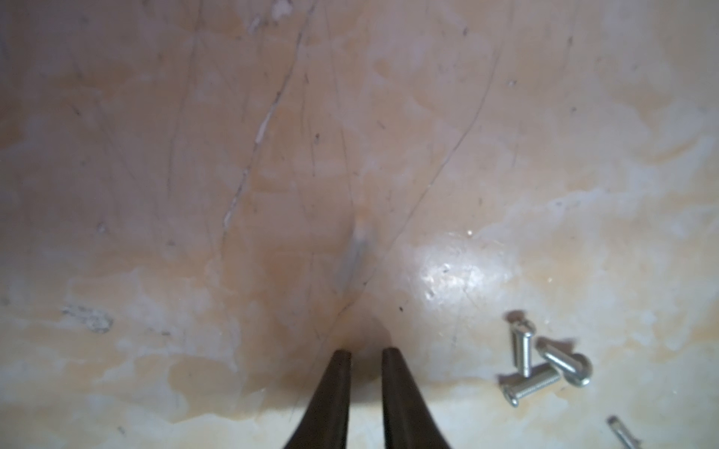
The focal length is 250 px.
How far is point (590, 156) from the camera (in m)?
0.09
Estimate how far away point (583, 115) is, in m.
0.08
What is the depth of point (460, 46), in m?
0.08
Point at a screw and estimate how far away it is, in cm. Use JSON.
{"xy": [545, 376], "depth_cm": 10.0}
